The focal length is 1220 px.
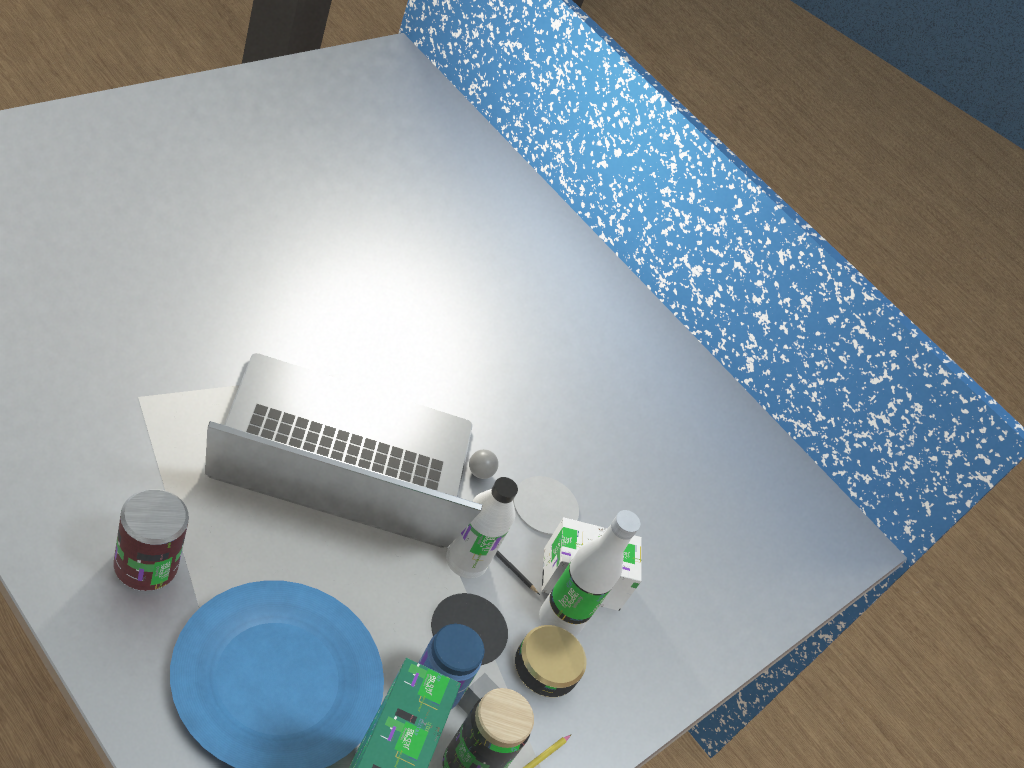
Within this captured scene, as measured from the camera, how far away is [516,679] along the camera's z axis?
4.941 feet

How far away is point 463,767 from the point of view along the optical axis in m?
1.352

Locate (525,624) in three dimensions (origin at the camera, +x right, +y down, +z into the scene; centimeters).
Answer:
(1.7, 30.7, 156.1)

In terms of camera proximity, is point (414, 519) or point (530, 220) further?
point (530, 220)

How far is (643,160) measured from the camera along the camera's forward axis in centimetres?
198.2

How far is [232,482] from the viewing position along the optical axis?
1.548 meters

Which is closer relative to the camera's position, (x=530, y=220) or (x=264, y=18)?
(x=530, y=220)

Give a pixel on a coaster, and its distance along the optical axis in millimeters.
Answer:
(544,504), 1692 millimeters

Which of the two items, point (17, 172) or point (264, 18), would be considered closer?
point (17, 172)

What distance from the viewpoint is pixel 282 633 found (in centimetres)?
144.1

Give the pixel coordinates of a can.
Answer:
(150, 539)

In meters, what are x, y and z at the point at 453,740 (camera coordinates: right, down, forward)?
(-0.066, 0.401, 1.373)

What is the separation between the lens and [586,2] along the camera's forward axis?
4059mm

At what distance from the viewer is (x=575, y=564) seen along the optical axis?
4.853ft

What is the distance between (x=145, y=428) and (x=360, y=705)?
0.461 m

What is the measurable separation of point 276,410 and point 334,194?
1.567 ft

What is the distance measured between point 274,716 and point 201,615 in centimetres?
14.6

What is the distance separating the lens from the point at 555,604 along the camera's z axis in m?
1.532

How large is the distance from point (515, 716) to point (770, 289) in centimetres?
85.1
